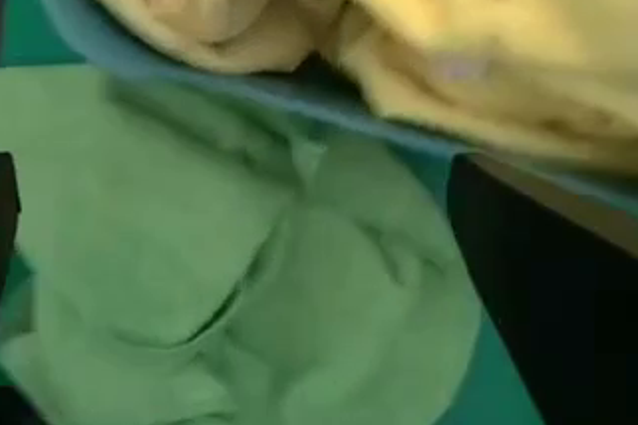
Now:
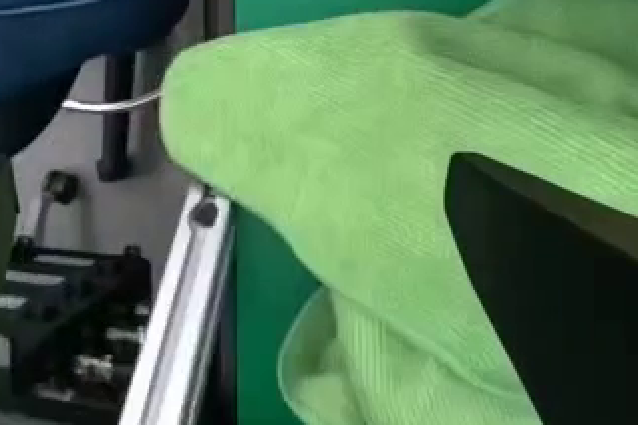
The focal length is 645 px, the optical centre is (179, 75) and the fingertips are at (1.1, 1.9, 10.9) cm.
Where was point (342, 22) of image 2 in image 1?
[67, 69]
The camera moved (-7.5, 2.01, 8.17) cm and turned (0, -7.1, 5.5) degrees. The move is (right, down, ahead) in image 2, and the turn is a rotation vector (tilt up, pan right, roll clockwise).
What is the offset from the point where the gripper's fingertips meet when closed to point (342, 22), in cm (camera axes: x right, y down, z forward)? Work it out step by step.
Match in image 1: (67, 69)
Lens distortion: small
With the camera's turn undone = (67, 69) rotated by (0, 7.1, -5.5) degrees = (148, 76)
Disparity in x = 148 - 342 = -194 px
Pixels from centre = 148 - 179 = -31 px
Depth = (focal length * move right - pixels from centre * move ahead) / disparity = (645 * (-7.5) - (-31) * 8.17) / (-194) = (-4837.5 - (-253.27)) / (-194) = -4584.23 / (-194) = 23.6 cm
Right of the camera = (x - centre x) * depth / focal length = (342 - 179) * 23.6 / 645 = 6.0 cm
Down from the camera = (y - centre y) * depth / focal length = (22 - 75) * 23.6 / 645 = -1.9 cm
Offset = (right, down, depth) - fingertips = (6.0, -1.9, 23.6) - (1.1, 1.9, 10.9) = (4.9, -3.8, 12.7) cm
Between the fingers? no
